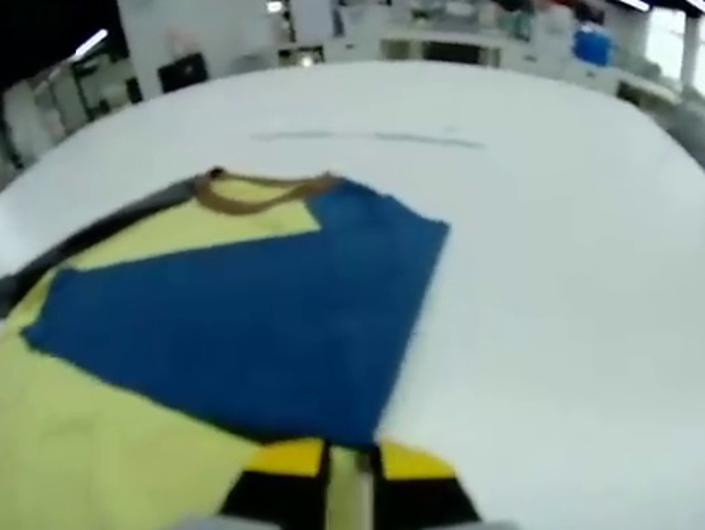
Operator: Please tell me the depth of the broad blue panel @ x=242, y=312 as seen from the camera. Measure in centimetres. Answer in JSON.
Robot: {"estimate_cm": 17.2}
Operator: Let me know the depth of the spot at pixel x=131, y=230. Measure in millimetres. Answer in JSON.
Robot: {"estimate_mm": 264}
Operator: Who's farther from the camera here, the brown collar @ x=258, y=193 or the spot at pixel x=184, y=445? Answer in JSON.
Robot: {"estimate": "brown collar @ x=258, y=193"}
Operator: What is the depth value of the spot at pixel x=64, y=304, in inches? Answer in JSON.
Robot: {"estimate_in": 7.7}
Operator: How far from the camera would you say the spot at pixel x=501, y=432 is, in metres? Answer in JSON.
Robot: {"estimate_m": 0.116}
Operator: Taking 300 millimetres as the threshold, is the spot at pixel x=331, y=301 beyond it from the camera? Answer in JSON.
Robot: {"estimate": false}
